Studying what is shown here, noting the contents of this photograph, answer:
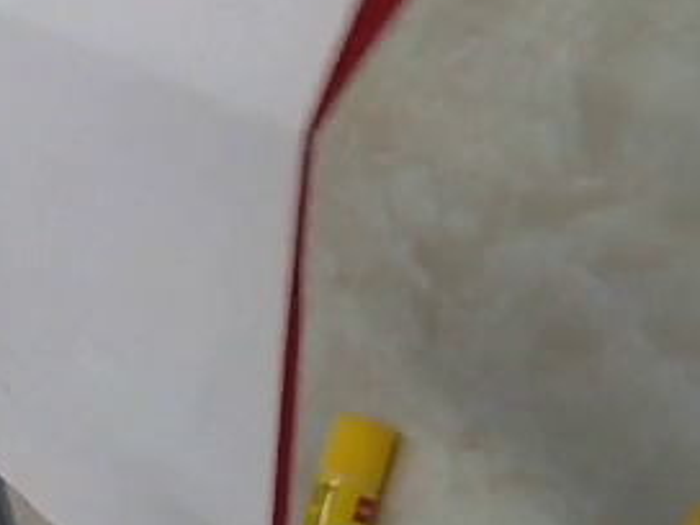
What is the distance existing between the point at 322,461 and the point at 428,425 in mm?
45

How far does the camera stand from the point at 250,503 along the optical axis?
12.7 cm

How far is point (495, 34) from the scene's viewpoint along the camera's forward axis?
48.4 centimetres

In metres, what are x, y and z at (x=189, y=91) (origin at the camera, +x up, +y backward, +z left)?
(0.018, -0.108, 0.017)

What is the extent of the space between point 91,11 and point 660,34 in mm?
335

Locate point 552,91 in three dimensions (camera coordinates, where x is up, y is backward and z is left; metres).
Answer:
(0.073, -0.443, -0.084)

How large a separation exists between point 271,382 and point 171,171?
0.087 ft

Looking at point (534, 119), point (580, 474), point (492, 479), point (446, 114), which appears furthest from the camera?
point (446, 114)

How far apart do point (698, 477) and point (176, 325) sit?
0.250 meters

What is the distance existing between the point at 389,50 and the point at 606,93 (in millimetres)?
157

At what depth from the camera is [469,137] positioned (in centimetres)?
47.1

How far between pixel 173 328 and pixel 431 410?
1.011 feet

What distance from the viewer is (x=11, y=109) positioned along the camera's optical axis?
13.3 cm

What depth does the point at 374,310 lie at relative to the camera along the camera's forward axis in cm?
47.4

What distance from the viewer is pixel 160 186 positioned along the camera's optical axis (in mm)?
117

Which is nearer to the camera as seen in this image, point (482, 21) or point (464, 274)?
point (464, 274)

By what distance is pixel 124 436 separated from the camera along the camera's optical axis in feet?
0.465

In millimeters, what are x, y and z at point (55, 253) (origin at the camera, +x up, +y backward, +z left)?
(1, -138, 41)

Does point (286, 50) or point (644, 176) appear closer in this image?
point (286, 50)

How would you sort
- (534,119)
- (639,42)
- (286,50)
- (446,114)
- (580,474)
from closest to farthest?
(286,50) → (580,474) → (639,42) → (534,119) → (446,114)

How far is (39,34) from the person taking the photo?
12.2cm

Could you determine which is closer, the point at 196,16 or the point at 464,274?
the point at 196,16

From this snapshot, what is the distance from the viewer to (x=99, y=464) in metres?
0.149
